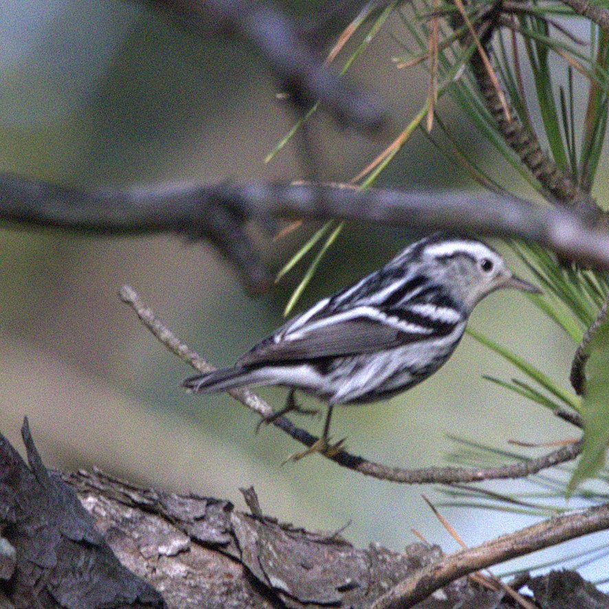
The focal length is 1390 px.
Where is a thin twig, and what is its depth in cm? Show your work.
Pixel: (344, 457)
Edges: (119, 292), (568, 460)
Size in the image = √((568 - 119)² + (460 - 292)²) = 479 px
True size ≈ 13.4 cm
Depth = focal length · true size / size in the image = 1390 · 13.4 / 479 = 38.9 cm
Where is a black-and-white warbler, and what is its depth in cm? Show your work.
Pixel: (376, 328)
Edges: (190, 390), (504, 266)
Size in the image = √((504 - 190)² + (390 - 266)²) = 338 px
True size ≈ 11.4 cm
Depth = focal length · true size / size in the image = 1390 · 11.4 / 338 = 46.9 cm
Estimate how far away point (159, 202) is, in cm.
22.8
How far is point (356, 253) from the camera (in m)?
0.626
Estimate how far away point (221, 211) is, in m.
0.232
